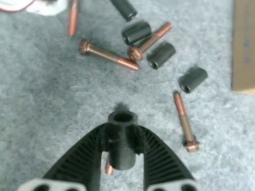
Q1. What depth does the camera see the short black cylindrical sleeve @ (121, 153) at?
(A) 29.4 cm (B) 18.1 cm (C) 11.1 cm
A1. C

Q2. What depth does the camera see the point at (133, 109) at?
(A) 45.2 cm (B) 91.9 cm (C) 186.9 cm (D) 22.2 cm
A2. D

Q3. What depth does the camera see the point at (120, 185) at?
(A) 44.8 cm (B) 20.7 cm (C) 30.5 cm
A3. B

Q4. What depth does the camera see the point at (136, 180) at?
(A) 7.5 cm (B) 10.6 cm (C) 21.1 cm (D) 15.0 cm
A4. C

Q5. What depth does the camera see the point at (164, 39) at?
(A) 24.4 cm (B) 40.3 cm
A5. A

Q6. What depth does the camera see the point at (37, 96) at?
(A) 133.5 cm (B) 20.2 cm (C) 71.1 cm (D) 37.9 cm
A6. B

